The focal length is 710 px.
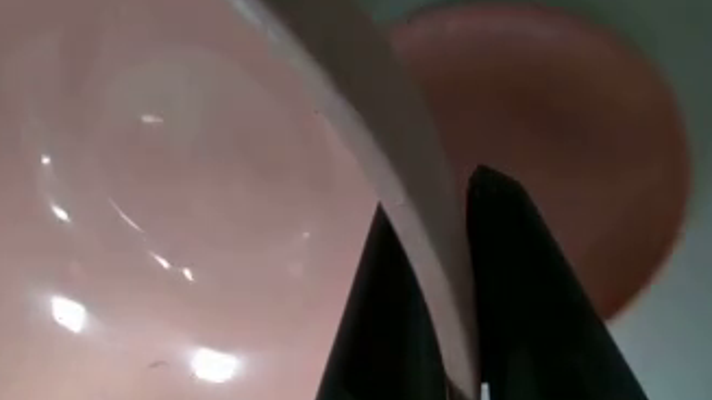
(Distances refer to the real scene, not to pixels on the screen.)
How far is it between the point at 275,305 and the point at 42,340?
5.3cm

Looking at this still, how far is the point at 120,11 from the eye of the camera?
132mm

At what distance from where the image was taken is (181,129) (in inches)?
5.77

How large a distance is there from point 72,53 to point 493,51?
0.594ft

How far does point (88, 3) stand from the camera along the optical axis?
13.2 cm

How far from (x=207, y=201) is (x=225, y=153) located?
13mm

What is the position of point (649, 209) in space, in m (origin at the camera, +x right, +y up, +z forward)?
(0.100, -0.004, 0.234)

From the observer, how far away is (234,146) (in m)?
0.145

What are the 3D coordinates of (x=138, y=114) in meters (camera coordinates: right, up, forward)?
(-0.044, 0.017, 0.147)

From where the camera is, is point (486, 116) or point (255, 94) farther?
point (486, 116)

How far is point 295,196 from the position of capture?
144mm

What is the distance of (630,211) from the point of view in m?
0.238

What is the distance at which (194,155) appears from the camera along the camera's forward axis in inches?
5.85

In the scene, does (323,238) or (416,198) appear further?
(323,238)

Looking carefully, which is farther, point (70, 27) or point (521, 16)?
point (521, 16)

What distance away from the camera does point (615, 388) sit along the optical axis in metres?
0.074

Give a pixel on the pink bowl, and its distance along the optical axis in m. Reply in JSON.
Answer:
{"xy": [35, 185], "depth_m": 0.158}

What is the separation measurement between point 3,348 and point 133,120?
2.30 inches
